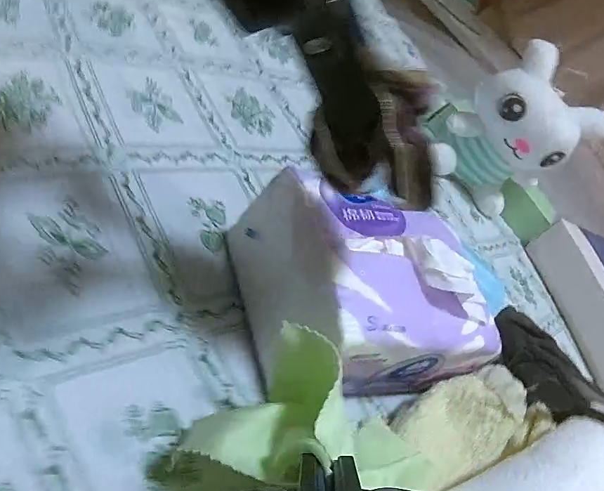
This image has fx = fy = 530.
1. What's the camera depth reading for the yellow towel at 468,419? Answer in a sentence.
As far as I can tell, the yellow towel at 468,419 is 26.7 cm from the camera.
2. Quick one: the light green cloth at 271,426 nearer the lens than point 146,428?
yes
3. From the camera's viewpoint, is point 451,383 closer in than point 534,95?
yes
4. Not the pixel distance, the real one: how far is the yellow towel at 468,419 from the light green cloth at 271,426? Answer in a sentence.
The yellow towel at 468,419 and the light green cloth at 271,426 sit about 15.6 cm from each other.
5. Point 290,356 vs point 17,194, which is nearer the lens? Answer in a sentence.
When point 290,356 and point 17,194 are compared by distance to the camera, the closer is point 290,356.
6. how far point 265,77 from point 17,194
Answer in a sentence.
Point 17,194 lies at a distance from point 265,77 of about 25.9 cm.
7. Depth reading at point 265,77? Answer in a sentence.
The depth of point 265,77 is 43.0 cm.
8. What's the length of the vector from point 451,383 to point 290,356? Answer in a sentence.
Point 290,356 lies at a distance from point 451,383 of about 15.4 cm.
